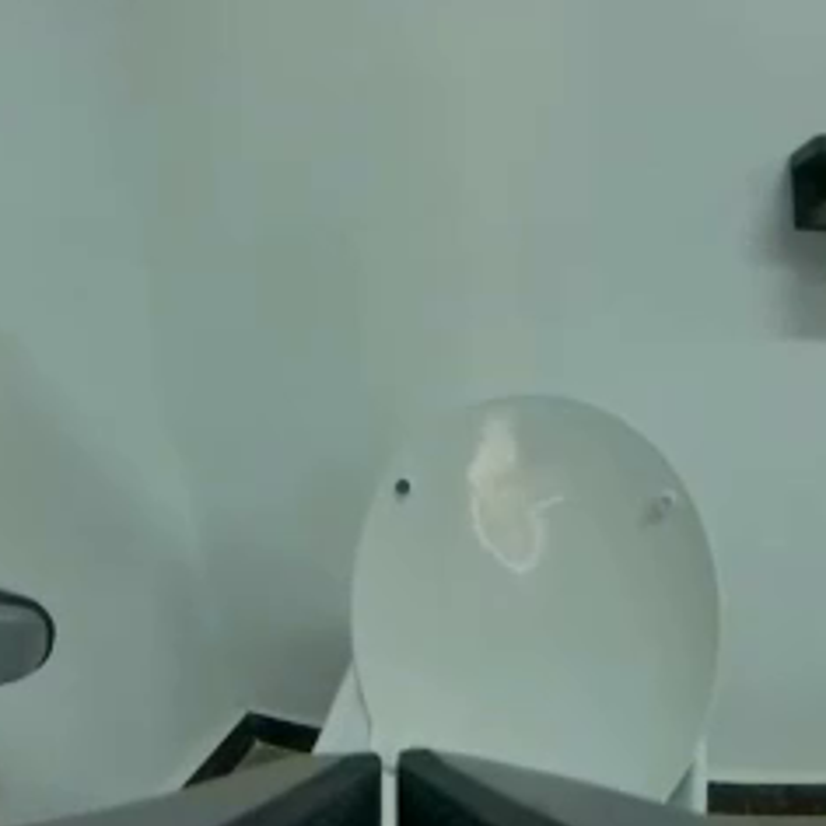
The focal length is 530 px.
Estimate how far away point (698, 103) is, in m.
0.521
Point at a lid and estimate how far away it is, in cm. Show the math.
Location: (533, 575)
Opposite edges: (360, 557), (719, 618)
Apparent size = sqrt((719 - 360)**2 + (618 - 557)**2) = 364 px
Real size ~ 34.7 cm
Depth = focal length * real size / apparent size = 530 * 34.7 / 364 = 50.5 cm
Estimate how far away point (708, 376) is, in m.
0.628
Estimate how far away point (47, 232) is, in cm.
65.8
